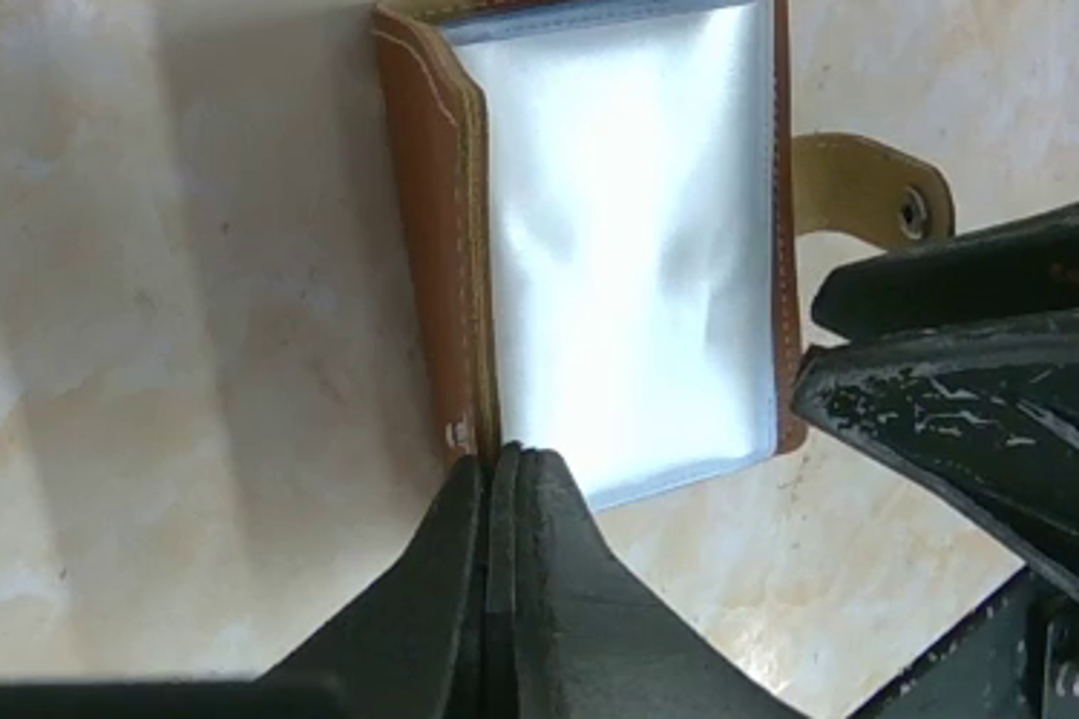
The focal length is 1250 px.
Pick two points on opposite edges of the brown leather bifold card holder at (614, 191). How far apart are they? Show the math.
Physical span: about 10.2 cm
Edge pixels: (412, 265), (943, 179)
Span in the image = sqrt((943 - 412)^2 + (265 - 179)^2) = 538 px
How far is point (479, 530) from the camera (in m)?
0.121
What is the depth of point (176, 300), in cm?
19.4
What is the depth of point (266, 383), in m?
0.208
